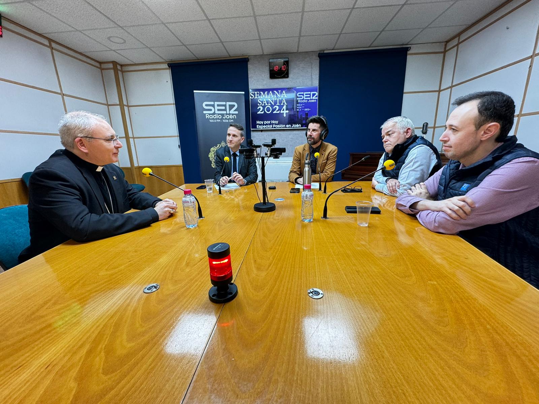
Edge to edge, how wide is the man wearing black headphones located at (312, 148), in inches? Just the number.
16.7
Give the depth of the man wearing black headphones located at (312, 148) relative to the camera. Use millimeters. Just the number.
2716
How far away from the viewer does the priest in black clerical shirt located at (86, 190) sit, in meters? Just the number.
1.329
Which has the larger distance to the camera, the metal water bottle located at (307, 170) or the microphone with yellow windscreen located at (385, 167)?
metal water bottle
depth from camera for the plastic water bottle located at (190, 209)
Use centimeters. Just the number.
135.8
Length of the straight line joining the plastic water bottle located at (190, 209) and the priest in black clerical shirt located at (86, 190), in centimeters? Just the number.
52.1
